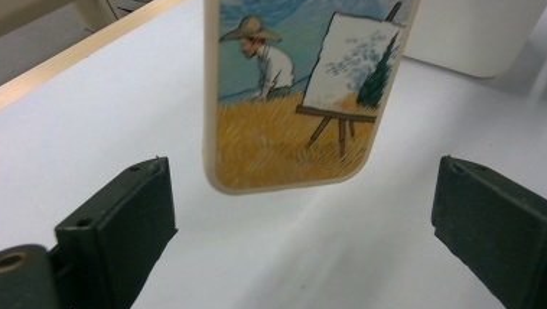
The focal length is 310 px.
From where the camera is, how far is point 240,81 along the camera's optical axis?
0.388 feet

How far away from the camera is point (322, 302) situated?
6.74 inches

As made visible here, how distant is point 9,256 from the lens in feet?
0.201

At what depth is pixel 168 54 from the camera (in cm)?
35.4

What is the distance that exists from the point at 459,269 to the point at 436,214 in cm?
9.9

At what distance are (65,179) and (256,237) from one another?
16.9 centimetres

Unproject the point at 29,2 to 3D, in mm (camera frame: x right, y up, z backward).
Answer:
(-1004, 627, -1289)

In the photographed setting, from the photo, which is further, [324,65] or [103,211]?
[324,65]

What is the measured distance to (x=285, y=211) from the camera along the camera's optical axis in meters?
0.209

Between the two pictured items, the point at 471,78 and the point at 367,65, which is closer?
the point at 367,65

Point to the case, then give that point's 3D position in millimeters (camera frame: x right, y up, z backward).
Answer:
(298, 85), at (10, 28, -127)

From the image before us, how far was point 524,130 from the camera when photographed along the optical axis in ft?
0.728

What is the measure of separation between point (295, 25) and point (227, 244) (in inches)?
5.54

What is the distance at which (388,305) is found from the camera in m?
0.166

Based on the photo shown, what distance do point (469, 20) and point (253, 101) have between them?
0.197 metres

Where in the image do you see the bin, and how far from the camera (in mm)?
(478, 20), 220 mm

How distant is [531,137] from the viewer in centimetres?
21.7

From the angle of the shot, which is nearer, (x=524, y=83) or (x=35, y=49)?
(x=524, y=83)

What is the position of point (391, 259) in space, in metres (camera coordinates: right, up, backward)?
(0.068, -0.060, -0.180)
